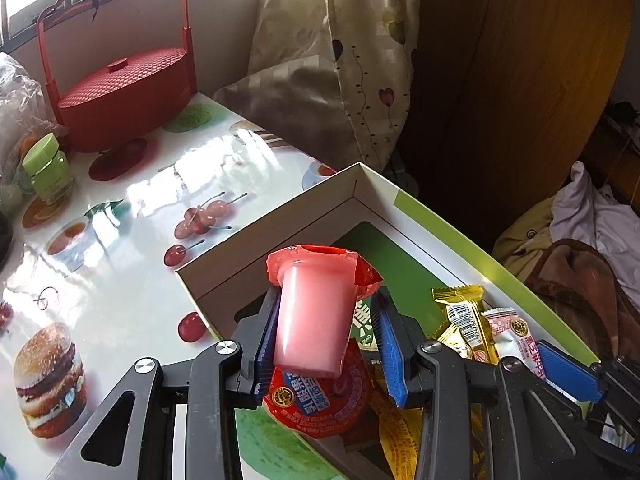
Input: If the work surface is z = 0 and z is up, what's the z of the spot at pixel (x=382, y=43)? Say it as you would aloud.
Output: Five centimetres
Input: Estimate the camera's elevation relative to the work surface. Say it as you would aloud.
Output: Sixteen centimetres
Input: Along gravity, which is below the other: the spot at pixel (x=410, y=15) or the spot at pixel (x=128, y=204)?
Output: The spot at pixel (x=128, y=204)
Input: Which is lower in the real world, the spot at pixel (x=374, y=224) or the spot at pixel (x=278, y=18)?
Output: The spot at pixel (x=374, y=224)
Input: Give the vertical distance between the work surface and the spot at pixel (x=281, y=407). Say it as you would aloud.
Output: Four centimetres
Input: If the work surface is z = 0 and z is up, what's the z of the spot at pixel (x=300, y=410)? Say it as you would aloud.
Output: Four centimetres
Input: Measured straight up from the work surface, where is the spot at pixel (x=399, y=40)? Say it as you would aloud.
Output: Six centimetres
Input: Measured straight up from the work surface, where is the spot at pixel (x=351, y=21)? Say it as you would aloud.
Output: Nine centimetres
